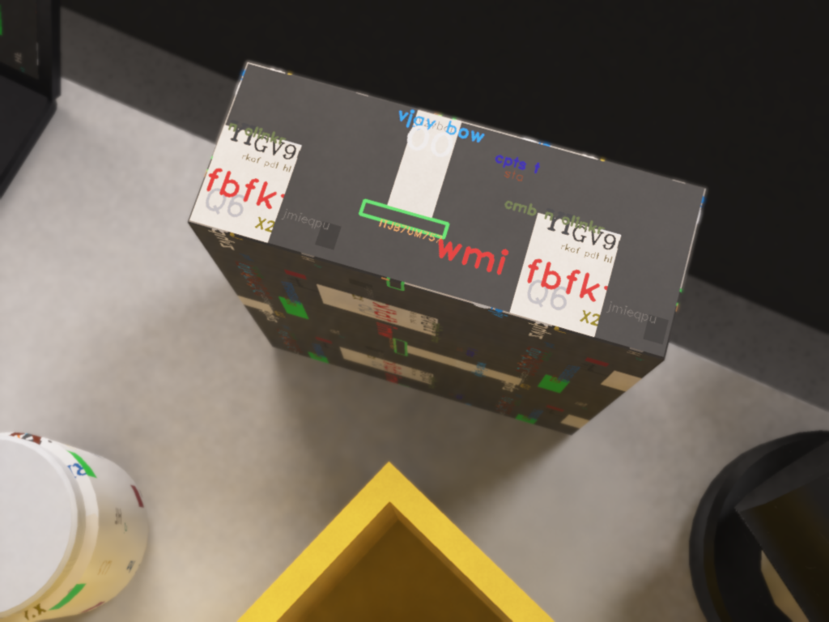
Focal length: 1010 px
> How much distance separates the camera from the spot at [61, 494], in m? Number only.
0.419
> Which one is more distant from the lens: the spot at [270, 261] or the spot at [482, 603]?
spot at [482, 603]
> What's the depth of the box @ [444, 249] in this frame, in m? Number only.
0.340
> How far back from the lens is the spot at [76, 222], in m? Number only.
0.563
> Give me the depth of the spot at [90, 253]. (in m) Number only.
0.559
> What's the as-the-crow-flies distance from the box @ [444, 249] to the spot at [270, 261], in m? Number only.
0.065
